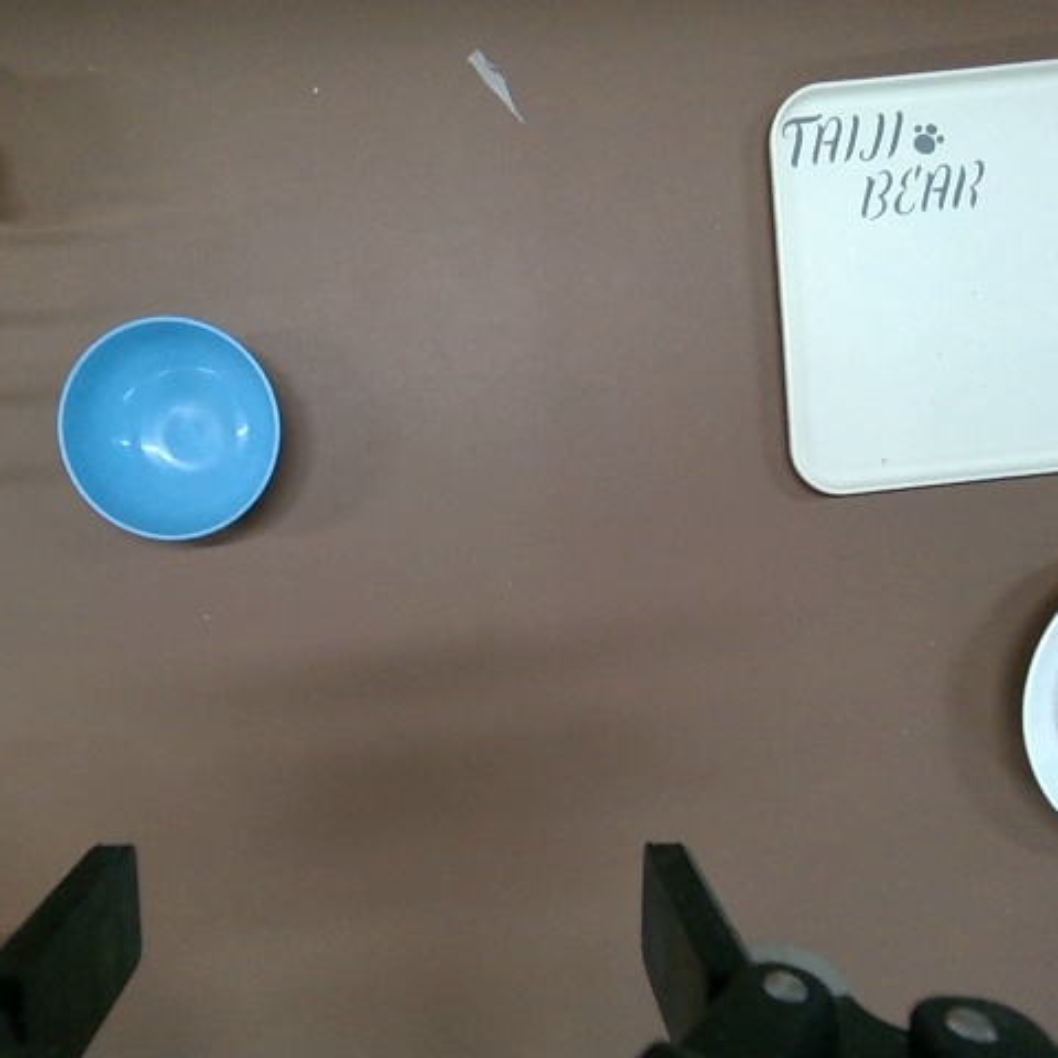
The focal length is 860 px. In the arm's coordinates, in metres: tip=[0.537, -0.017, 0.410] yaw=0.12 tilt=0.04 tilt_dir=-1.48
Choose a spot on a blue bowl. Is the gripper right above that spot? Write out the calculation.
Blue bowl: pixel (168, 413)
Where the gripper would land: (434, 554)
Gap right in the image ~ -0.171 m
Gap up in the image ~ 0.097 m
Image right, in the arm's axes = (cos(yaw), sin(yaw)) = (cos(0.12), sin(0.12)) = (0.993, 0.120)
Image up, in the arm's axes = (-sin(yaw), cos(yaw)) = (-0.120, 0.993)
Move = gap right * image right + gap up * image up = -0.171 * (0.993, 0.120) + 0.097 * (-0.120, 0.993) = (-0.181, 0.076) m
Target = tip + move = (0.537, -0.017) + (-0.181, 0.076) = (0.356, 0.059) m
Distance to move = sqrt((-0.181)**2 + 0.076**2) = 0.196 m
Lined up (within 0.02 m)? 0.196 >= 0.02, so no
